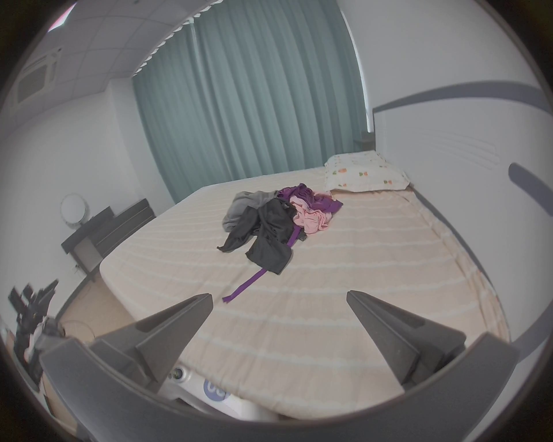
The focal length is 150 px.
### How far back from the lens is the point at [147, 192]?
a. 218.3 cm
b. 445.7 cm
a

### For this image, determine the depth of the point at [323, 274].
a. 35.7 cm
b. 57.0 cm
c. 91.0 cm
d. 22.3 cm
a

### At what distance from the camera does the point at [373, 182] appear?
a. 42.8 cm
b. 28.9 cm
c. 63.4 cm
c

